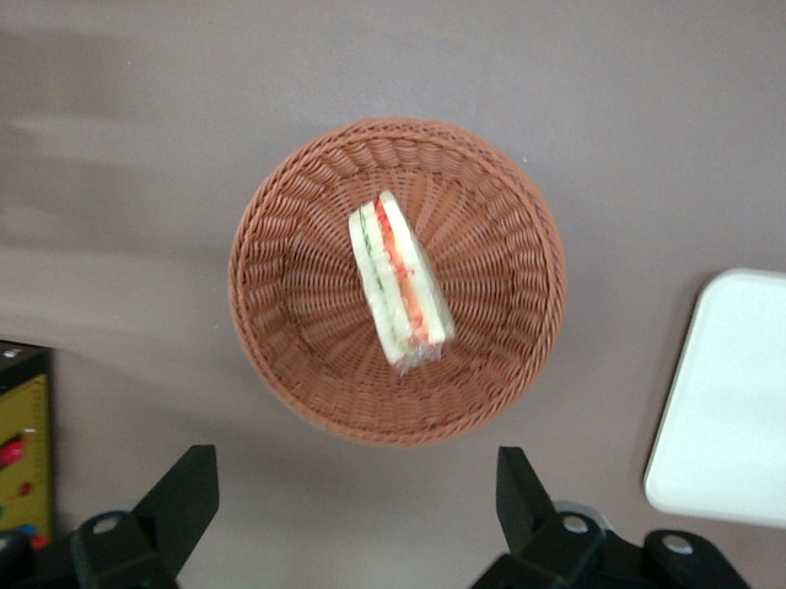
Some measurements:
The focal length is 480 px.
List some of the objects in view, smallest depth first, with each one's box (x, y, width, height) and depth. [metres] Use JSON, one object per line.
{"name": "wrapped sandwich", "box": [349, 191, 105, 182], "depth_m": 0.350}
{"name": "brown wicker basket", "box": [230, 119, 335, 326], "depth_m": 0.465}
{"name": "yellow black box", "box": [0, 340, 54, 205], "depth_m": 0.477}
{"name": "white plastic tray", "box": [645, 270, 141, 258], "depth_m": 0.499}

